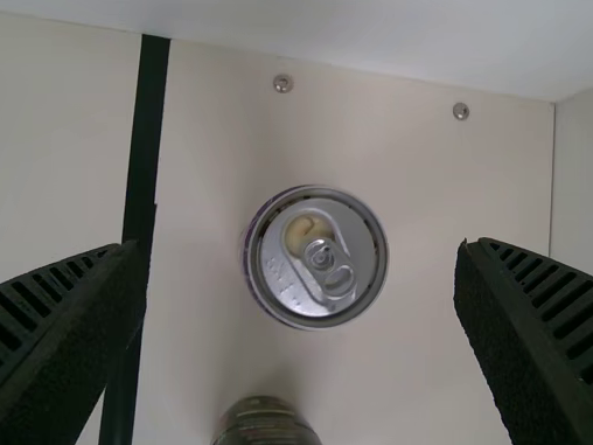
(1) Looking at the picture, what's the actual width of the can @ [314, 256]? A rough figure will do. Reply in plain English.
Solution: The estimated width of the can @ [314, 256] is 57 millimetres.
(2) The can @ [314, 256] is how far from the camera? A rough figure will do. Reply in plain English.
Solution: In camera coordinates, the can @ [314, 256] has a depth of 174 millimetres.
